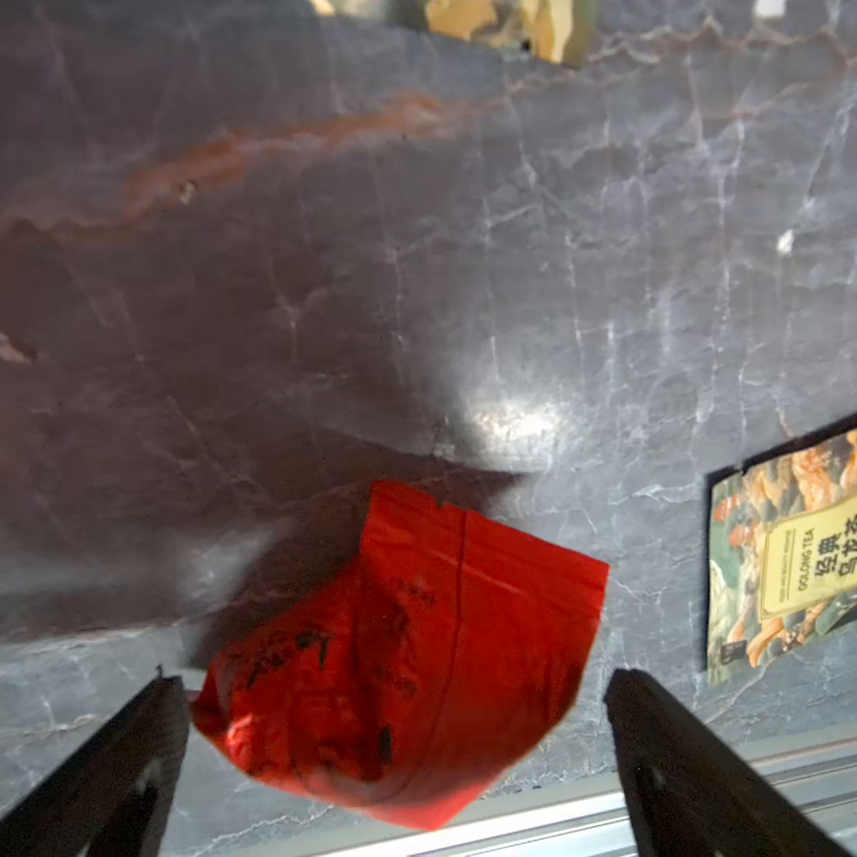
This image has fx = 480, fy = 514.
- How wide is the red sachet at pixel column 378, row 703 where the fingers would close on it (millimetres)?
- ~56 millimetres
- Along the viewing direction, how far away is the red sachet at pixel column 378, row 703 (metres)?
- ~0.082 metres
